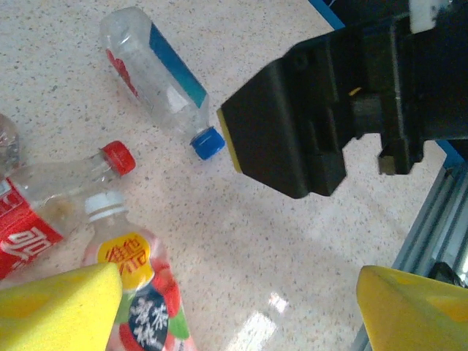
If someone crossed the pink white-capped bottle at (135,285) over to the gripper's opposite side, would it move left or right as seen by the camera?
[A] right
[B] left
A

From the camera's perspective, should a hand pushing the red-capped bottle at (51,194) sideways toward the gripper start on its left or right side?
[A] left
[B] right
A

If the pink white-capped bottle at (135,285) slid into the red-capped bottle at (51,194), which way would the red-capped bottle at (51,194) get knocked from the camera's view, left or right?
[A] right
[B] left
B

